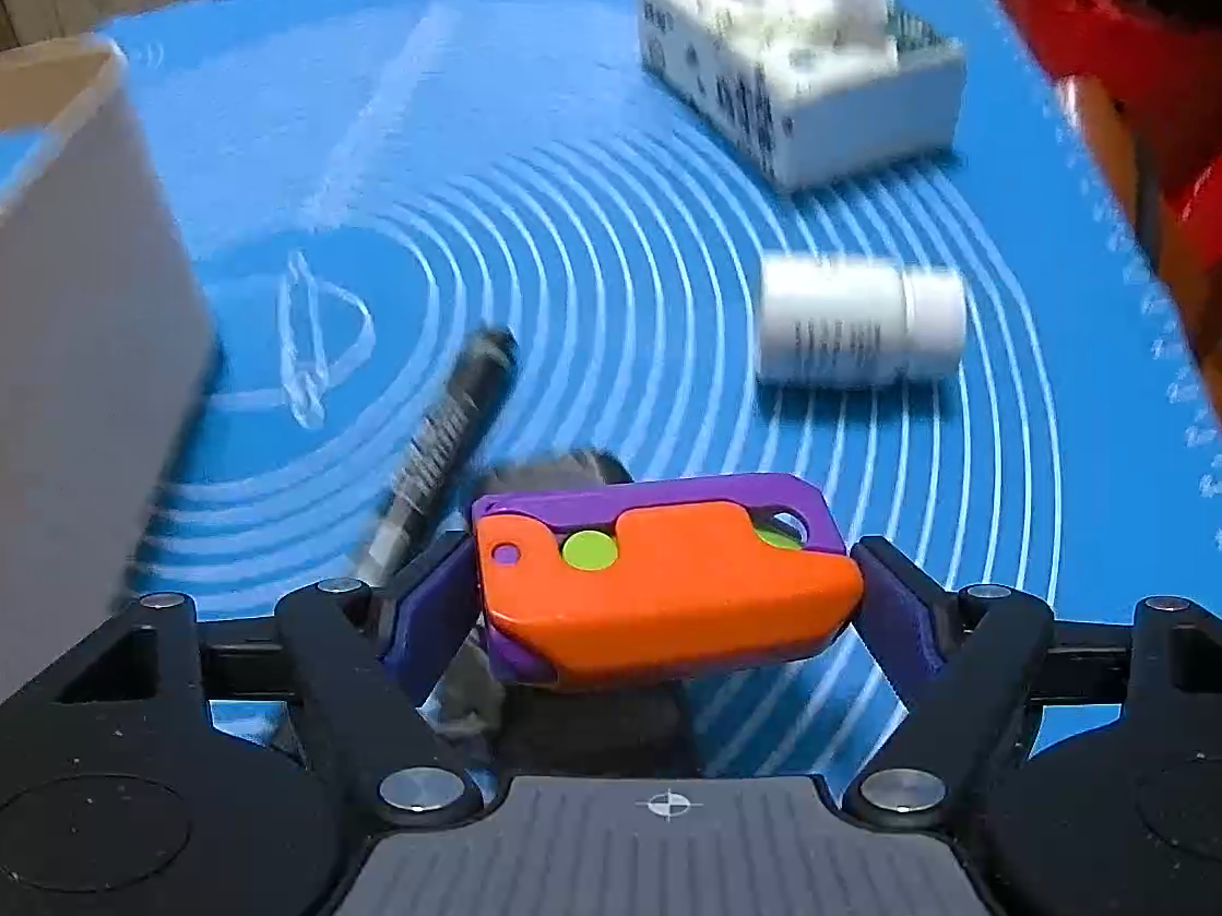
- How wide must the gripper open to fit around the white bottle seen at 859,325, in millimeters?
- 38 millimeters.
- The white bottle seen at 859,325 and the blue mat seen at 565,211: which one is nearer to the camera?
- The white bottle.
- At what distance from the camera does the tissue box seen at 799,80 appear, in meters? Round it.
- 0.28 meters.
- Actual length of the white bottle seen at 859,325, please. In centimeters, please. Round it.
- 6 centimeters.
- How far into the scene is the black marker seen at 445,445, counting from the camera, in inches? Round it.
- 9 inches.
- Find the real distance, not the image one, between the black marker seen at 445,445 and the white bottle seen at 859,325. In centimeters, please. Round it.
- 12 centimeters.
